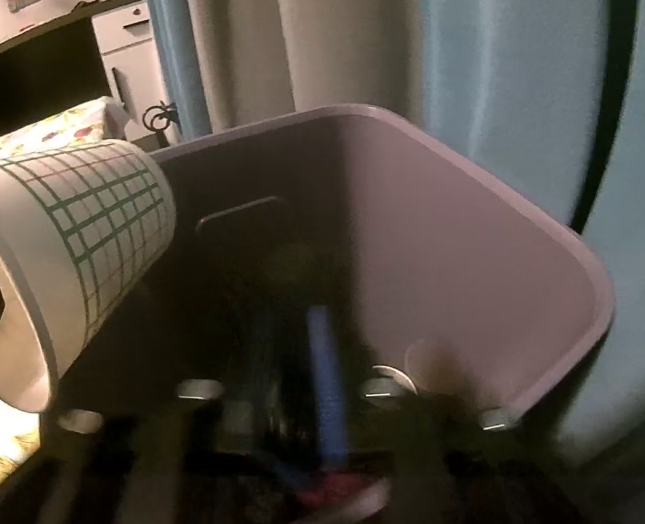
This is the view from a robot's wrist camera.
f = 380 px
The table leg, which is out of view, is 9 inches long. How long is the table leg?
9 inches
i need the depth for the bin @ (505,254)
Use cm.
The camera is 19 centimeters from the bin @ (505,254).
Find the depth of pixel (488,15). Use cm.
14 centimeters.
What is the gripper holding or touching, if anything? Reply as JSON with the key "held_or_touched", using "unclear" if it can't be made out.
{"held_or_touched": "unclear"}
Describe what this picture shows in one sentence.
A dim close-up view looks into a greyish-mauve plastic bin with dark, blurry shapes at the bottom, a white cylindrical item with a green grid pattern at the left, and blue and beige curtains behind.
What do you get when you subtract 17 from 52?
35
